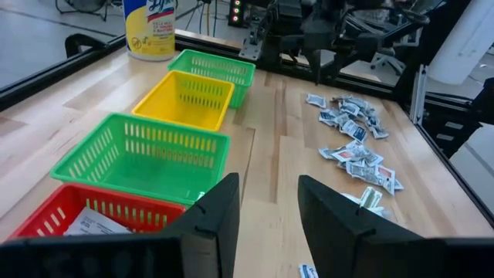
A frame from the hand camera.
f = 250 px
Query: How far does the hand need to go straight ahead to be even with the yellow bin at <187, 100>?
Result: Approx. 35.4 cm
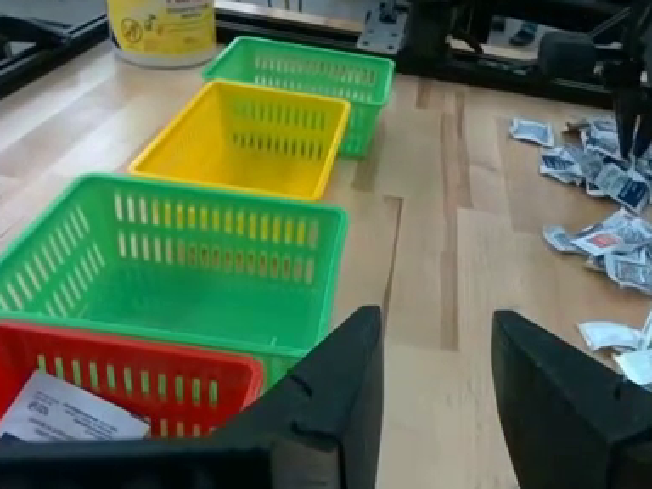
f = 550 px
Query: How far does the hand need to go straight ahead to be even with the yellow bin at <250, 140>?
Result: Approx. 35.7 cm
